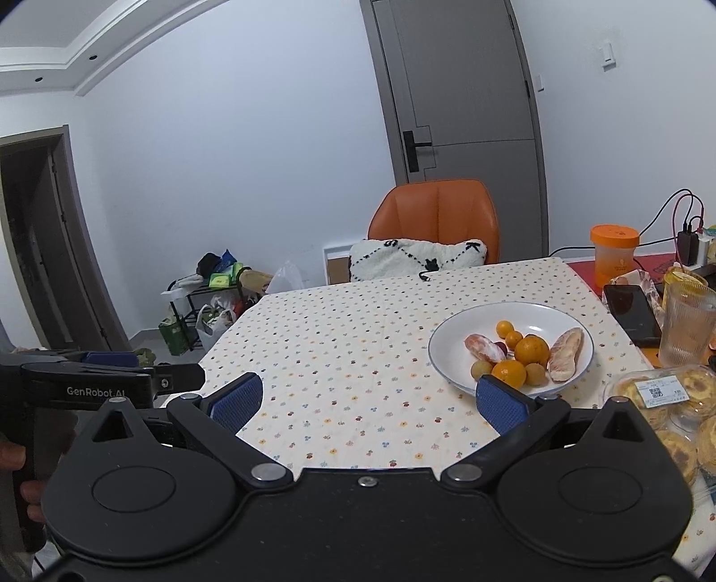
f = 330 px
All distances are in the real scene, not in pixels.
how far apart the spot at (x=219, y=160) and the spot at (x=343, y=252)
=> Around 1.01 metres
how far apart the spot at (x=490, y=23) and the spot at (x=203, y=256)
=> Around 2.34 metres
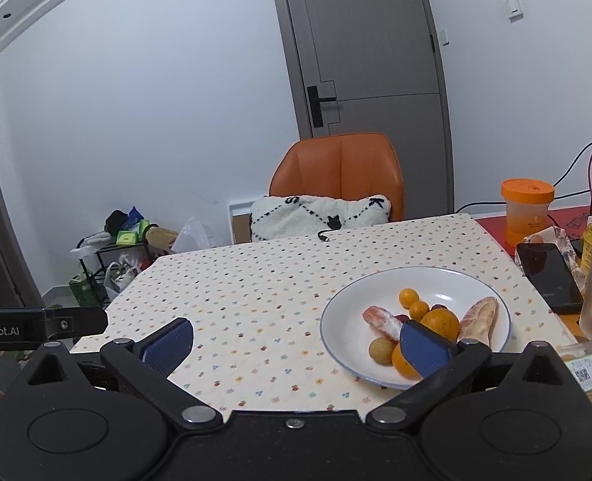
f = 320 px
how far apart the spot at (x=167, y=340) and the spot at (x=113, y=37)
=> Around 2.29 metres
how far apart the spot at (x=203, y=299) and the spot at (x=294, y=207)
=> Around 0.58 metres
